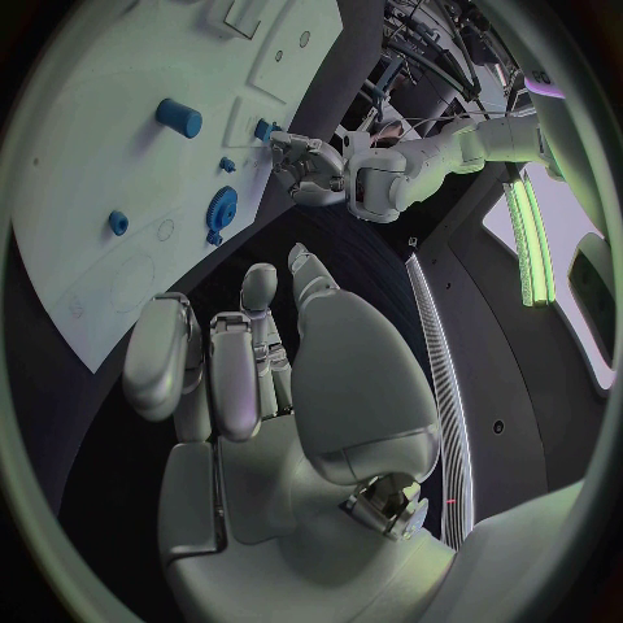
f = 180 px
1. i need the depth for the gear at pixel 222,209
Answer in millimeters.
230 millimeters
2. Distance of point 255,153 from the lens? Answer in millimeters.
238 millimeters
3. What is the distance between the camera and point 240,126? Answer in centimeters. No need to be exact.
16 centimeters
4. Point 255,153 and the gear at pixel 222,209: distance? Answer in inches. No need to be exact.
4 inches
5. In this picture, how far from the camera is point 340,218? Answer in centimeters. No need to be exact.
185 centimeters
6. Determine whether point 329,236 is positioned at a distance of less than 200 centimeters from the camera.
Yes
